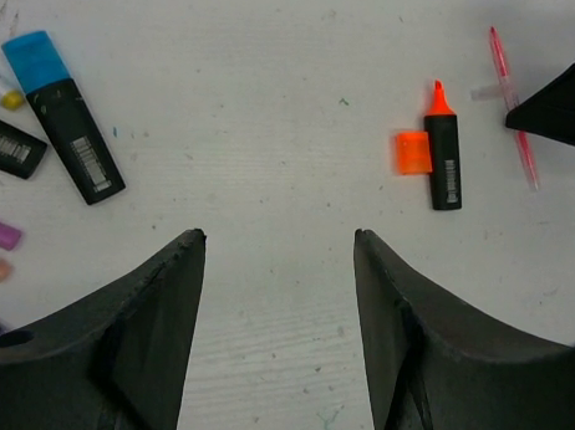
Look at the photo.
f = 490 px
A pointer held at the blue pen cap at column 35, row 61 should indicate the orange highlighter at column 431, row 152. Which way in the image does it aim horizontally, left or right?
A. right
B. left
A. right
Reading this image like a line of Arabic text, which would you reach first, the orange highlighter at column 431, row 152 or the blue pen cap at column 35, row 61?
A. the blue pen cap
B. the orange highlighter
B. the orange highlighter
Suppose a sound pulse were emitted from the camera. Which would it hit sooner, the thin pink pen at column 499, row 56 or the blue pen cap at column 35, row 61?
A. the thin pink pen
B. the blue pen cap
B. the blue pen cap
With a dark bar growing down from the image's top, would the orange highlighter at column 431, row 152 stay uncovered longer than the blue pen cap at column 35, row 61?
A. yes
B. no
A. yes
